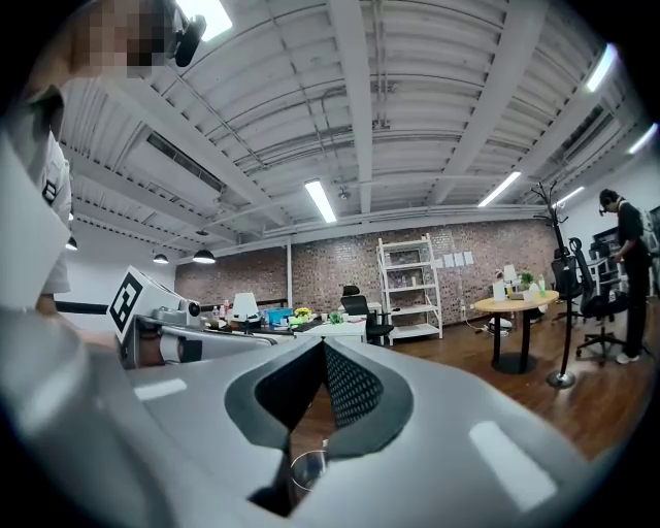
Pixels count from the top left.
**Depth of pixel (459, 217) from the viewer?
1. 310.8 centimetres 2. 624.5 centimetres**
1

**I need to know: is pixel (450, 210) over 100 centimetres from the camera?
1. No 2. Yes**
2

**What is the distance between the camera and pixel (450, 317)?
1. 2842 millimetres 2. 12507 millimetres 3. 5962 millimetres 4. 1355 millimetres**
1

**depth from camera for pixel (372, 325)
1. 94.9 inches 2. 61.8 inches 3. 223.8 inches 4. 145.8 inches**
1

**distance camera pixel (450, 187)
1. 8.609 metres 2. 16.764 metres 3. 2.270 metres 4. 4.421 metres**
3

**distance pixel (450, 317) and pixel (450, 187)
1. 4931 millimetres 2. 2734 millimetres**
2

